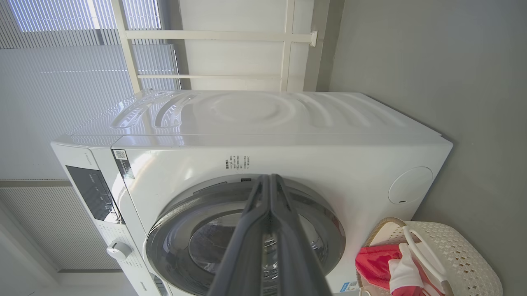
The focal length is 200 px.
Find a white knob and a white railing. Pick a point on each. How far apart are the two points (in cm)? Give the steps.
White knob: pixel (117, 250), depth ≈ 47.1 cm
White railing: pixel (286, 37), depth ≈ 92.5 cm
Gap in the image plane ≈ 88.3 cm
Depth gap = 92.5 - 47.1 = 45.4 cm
Distance = √(gap in the image plane² + depth gap²) = √(88.3² + 45.4²) = 99.3 cm
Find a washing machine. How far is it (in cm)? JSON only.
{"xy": [165, 160], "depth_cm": 36.0}
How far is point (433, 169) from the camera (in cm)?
40.1
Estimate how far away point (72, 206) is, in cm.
135.5
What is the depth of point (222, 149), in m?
0.360
